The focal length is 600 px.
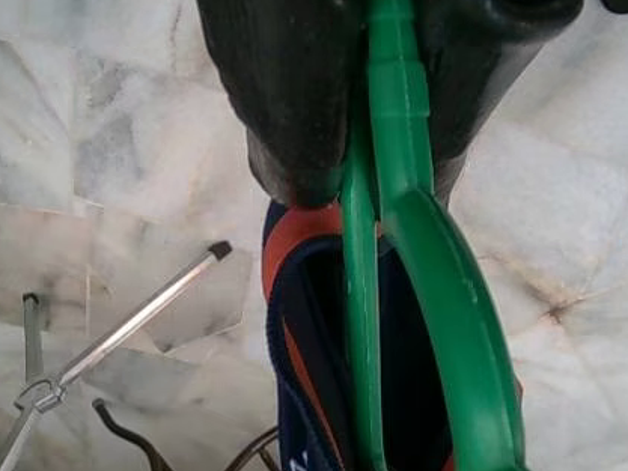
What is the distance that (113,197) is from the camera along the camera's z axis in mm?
1009

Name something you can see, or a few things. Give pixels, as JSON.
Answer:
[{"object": "green hanger", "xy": [405, 256]}, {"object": "navy garment", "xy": [323, 437]}]

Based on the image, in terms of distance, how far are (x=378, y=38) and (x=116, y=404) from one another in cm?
138.0

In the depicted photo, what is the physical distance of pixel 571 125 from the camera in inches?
32.39

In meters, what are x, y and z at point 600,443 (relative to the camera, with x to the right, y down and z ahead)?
(0.541, 0.394, 1.146)

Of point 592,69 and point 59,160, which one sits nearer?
point 592,69

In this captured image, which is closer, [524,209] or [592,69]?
[592,69]

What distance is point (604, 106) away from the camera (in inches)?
31.46

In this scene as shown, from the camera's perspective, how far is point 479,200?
0.904 m

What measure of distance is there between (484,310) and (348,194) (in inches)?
0.98

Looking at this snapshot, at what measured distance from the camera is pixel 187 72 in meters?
0.871

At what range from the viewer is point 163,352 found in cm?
119.0

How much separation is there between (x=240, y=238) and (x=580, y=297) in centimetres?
56.1

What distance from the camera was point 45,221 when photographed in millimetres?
1059

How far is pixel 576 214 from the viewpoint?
2.937 feet

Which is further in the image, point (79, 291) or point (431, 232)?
point (79, 291)

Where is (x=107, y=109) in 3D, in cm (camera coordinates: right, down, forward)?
(-32.2, -19.7, 92.3)

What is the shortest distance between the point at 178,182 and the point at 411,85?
94.3 cm
